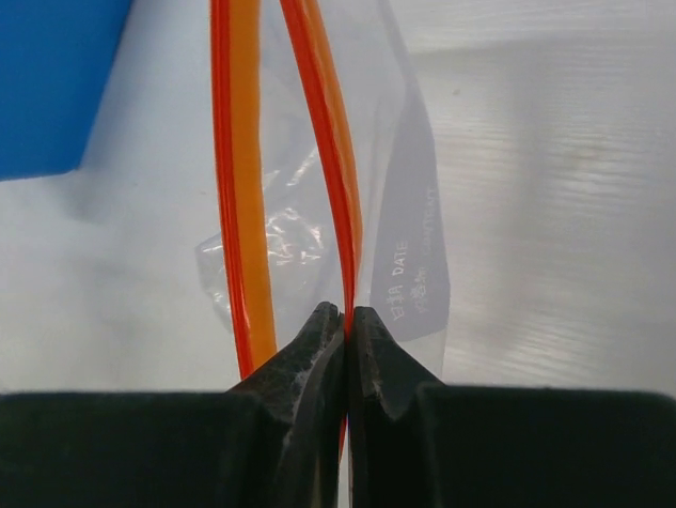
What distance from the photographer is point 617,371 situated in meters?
0.220

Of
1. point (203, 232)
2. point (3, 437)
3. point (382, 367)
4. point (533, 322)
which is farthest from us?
point (203, 232)

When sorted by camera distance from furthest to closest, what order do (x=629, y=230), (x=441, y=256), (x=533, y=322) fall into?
(x=441, y=256) → (x=533, y=322) → (x=629, y=230)

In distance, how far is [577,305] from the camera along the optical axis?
0.227 metres

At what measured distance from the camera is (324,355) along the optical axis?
99 millimetres

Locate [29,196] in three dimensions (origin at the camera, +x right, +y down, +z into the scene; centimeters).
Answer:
(-34.4, -6.4, 52.2)

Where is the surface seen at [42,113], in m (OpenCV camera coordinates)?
(-0.246, -0.117, 0.389)

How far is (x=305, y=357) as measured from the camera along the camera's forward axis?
99mm

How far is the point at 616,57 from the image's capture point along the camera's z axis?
20.8 centimetres

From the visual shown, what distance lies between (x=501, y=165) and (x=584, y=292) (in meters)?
0.077

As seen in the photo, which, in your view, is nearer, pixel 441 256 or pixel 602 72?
pixel 602 72

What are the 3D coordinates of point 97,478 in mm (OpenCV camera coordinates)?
(-16, 15, 31)

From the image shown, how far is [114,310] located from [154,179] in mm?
142

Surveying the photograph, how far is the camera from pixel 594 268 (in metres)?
0.222

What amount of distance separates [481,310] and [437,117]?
0.366ft

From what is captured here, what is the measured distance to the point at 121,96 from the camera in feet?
1.357

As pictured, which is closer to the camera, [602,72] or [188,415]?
[188,415]

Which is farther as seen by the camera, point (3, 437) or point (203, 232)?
point (203, 232)

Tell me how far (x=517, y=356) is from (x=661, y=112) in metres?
0.137

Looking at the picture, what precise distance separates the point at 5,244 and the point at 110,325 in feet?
0.736

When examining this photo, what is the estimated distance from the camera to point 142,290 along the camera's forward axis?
424 mm

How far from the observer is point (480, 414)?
33 mm

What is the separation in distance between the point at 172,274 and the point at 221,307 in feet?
0.205
